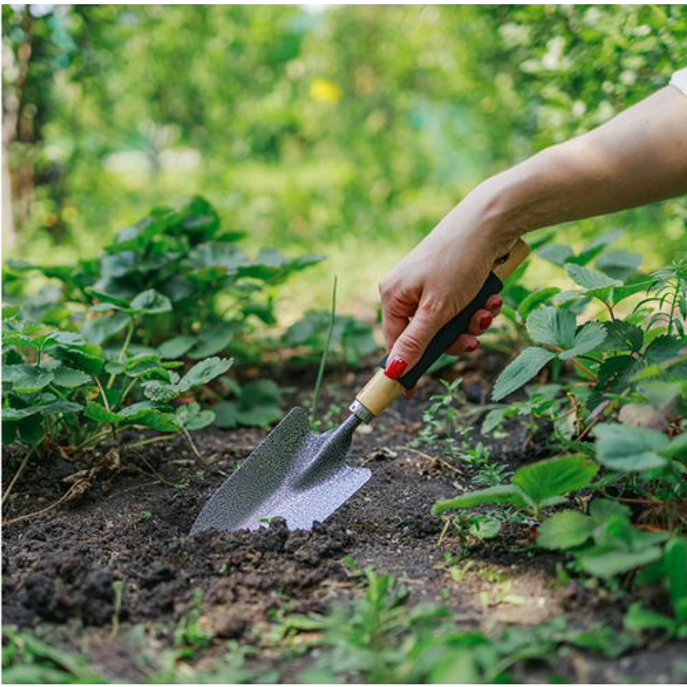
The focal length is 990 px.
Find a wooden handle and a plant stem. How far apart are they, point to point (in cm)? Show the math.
Wooden handle: pixel (440, 340), depth ≈ 63.8 cm
Plant stem: pixel (323, 356), depth ≈ 70.4 cm
Gap in the image plane ≈ 7.8 cm
Depth gap = 70.4 - 63.8 = 6.6 cm
Total distance = √(gap in the image plane² + depth gap²) = √(7.8² + 6.6²) = 10.2 cm
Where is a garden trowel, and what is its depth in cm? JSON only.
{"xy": [320, 459], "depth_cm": 65.2}
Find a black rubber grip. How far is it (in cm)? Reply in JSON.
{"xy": [449, 333], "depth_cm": 63.8}
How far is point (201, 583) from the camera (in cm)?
54.9
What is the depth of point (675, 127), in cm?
56.0
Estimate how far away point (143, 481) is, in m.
0.67
